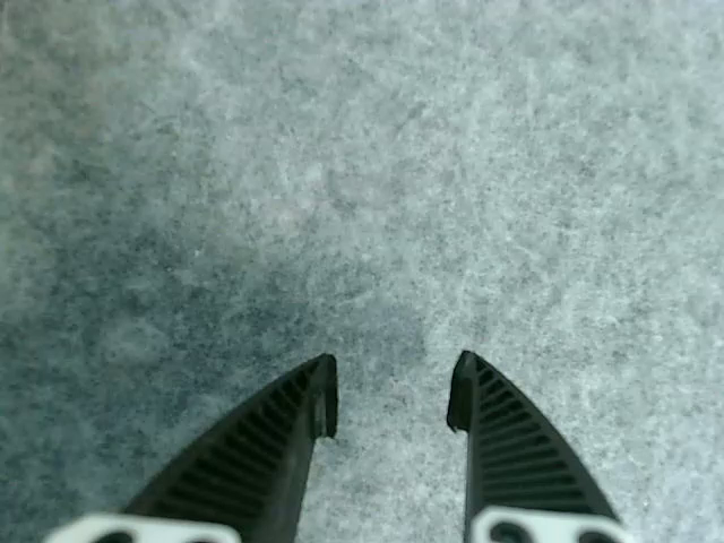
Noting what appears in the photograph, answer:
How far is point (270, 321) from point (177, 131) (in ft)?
0.184

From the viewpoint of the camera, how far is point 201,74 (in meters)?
0.139

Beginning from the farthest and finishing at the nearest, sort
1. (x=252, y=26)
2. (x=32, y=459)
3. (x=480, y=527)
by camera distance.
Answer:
1. (x=252, y=26)
2. (x=32, y=459)
3. (x=480, y=527)

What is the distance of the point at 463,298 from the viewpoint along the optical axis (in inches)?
5.67

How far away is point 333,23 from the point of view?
147 mm

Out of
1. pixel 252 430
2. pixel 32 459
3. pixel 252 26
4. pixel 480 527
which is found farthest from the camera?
pixel 252 26

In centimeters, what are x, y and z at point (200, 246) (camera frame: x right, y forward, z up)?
(-4.6, 13.3, 0.7)

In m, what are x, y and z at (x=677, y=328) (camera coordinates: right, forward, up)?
(0.090, 0.153, -0.017)

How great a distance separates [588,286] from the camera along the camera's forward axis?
0.493 feet

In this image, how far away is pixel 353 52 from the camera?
0.146 metres

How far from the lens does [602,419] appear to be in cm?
14.6

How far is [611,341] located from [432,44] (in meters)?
0.101

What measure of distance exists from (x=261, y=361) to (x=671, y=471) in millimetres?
120

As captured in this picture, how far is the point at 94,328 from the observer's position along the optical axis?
127 mm

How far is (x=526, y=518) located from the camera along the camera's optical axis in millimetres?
71

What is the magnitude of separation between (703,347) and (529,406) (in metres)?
0.084

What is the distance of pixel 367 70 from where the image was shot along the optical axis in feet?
0.479

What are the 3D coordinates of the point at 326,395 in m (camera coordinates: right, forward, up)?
(-0.011, 0.113, -0.027)

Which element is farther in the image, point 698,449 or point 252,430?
point 698,449

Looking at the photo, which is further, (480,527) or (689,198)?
(689,198)

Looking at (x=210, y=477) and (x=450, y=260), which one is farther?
(x=450, y=260)

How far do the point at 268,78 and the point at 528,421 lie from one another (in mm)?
110
